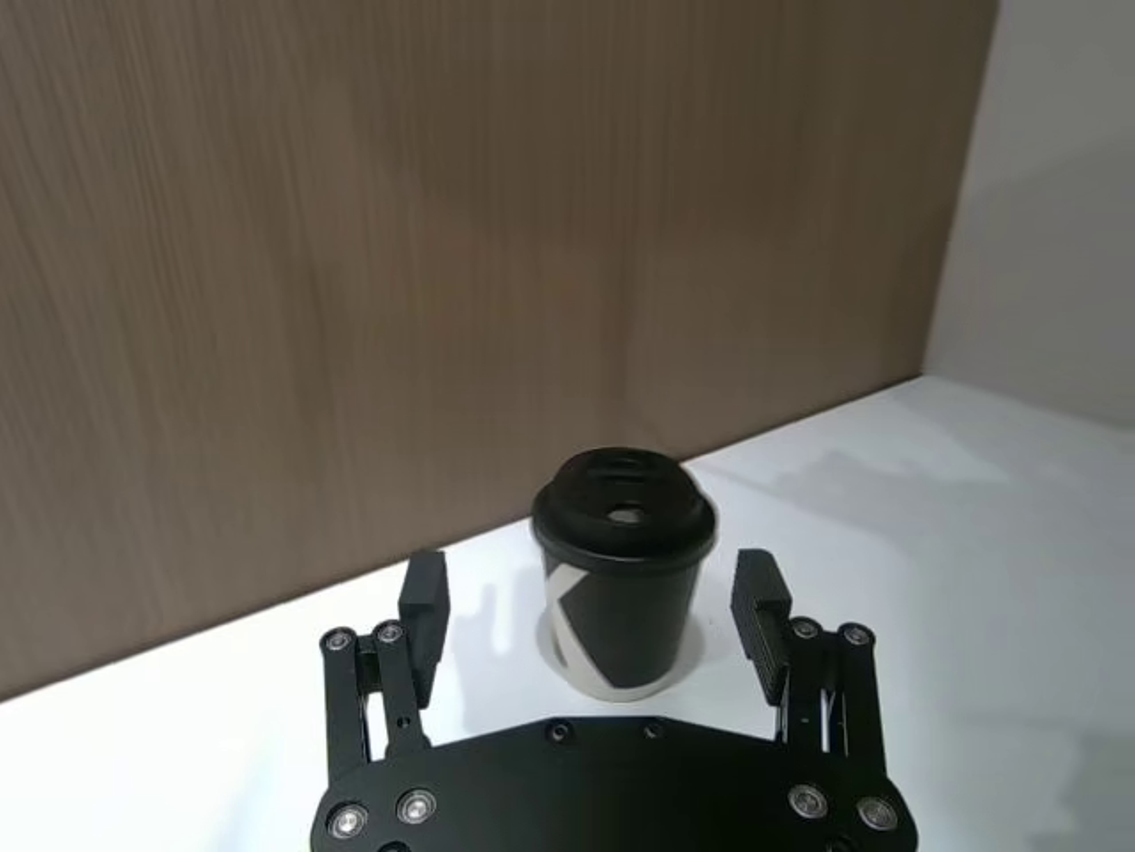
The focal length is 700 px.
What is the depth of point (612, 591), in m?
0.304
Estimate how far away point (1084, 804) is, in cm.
29.6
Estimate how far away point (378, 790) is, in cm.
9.9
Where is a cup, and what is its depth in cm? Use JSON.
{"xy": [621, 595], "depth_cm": 30.5}
